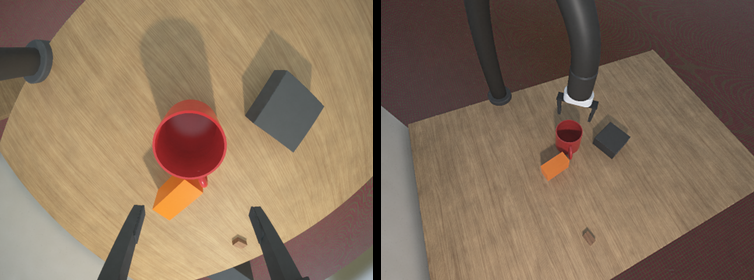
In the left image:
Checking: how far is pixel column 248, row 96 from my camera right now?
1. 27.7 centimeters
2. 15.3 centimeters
1
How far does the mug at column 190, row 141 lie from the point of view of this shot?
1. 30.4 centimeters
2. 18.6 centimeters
1
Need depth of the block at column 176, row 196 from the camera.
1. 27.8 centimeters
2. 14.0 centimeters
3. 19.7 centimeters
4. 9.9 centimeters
1
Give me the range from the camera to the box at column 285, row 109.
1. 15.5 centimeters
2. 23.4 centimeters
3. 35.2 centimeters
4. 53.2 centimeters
2
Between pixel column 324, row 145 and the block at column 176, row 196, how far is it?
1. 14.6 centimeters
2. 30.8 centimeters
2
